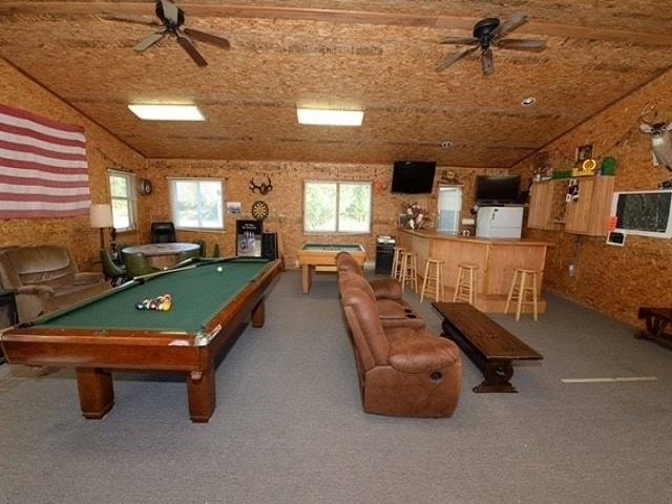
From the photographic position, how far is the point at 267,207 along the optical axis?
7.96m

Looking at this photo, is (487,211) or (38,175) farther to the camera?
(487,211)

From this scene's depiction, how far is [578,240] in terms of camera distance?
18.8 ft

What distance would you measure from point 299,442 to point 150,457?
38.0 inches

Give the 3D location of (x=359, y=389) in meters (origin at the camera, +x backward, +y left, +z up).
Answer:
(-2.82, -0.21, -1.23)

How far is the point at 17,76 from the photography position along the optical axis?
14.2ft

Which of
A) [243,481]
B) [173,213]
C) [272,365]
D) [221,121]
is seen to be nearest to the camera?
[243,481]

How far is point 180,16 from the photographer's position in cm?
300

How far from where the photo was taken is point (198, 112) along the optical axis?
18.5ft

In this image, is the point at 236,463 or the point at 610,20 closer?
the point at 236,463

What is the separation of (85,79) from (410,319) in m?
5.68

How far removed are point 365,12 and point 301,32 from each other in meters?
0.82

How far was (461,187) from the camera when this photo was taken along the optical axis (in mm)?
8086

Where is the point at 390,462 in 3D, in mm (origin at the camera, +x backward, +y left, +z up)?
(-2055, -353, -1375)

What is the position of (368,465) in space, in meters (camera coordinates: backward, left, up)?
(-2.03, -0.21, -1.38)

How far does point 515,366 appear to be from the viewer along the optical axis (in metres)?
3.36

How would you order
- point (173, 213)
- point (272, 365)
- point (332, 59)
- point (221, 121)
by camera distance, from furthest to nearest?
point (173, 213), point (221, 121), point (332, 59), point (272, 365)

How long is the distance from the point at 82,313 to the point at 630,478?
384cm

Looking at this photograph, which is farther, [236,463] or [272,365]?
[272,365]

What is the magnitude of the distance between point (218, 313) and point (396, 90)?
438 cm

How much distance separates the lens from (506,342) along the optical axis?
2959mm

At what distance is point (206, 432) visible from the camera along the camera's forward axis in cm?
229

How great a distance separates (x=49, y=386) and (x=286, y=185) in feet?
19.8
